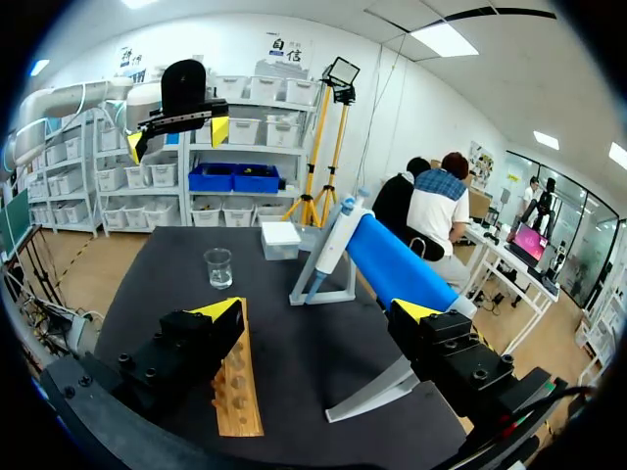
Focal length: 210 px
<question>Ranking the blue panel at column 391, row 262 and the pipette at column 333, row 241 by distance from the camera, which comes out farther?</question>
<answer>The pipette</answer>
<question>What depth would a depth sensor at the camera report for pixel column 485, row 188? Roughly is fine.</question>
<answer>3.47 metres</answer>
<question>How far is the rack at column 239, row 387 from me, looking through this camera? Roughly is fine.</question>
<answer>0.20 metres</answer>
<question>What depth does the camera see pixel column 159, row 274 at? Roughly is fine.</question>
<answer>0.43 metres</answer>
<question>Measure the straight-line distance from the rack at column 239, row 387 to the pipette at column 333, row 241. Roughly is fine.</question>
<answer>0.25 metres</answer>
<question>Which is nearest the camera out of pixel column 380, row 385 and pixel column 253, row 204?</question>
<answer>Pixel column 380, row 385</answer>
<question>I need to know which is nearer the camera, pixel column 271, row 142 or pixel column 280, row 260.</question>
<answer>Pixel column 280, row 260</answer>
